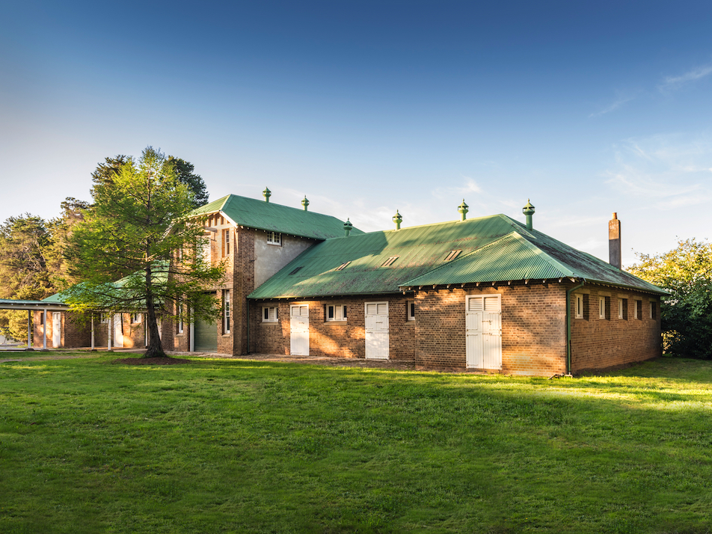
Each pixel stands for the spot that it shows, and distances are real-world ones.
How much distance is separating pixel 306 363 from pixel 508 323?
735 cm

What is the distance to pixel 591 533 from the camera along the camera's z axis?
5080mm

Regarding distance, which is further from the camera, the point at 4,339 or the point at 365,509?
the point at 4,339

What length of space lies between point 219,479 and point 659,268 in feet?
97.5

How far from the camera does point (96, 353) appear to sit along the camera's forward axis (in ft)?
87.7

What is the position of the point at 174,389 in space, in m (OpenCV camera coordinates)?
(-4.28, 2.89, 13.03)

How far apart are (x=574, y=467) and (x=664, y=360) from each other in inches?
703

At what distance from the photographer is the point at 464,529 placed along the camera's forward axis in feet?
17.1

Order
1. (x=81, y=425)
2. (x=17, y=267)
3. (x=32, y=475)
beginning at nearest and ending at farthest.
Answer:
(x=32, y=475)
(x=81, y=425)
(x=17, y=267)

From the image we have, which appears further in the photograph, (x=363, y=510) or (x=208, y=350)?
(x=208, y=350)

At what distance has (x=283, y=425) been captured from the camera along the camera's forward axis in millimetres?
9142

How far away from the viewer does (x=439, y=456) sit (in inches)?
296

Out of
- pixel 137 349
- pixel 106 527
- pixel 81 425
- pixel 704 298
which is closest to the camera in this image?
pixel 106 527

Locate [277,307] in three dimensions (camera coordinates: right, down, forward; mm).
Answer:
(-3565, 1859, 25249)

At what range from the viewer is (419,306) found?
18763mm

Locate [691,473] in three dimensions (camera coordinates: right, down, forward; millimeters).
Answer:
(4045, 2487, 6785)

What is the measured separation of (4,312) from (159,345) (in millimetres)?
47669

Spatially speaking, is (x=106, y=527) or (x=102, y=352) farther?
(x=102, y=352)

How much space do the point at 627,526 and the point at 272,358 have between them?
732 inches

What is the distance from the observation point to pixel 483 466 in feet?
23.3

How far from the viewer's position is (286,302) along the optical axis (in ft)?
81.2

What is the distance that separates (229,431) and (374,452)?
244 centimetres

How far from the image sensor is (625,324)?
66.4 feet
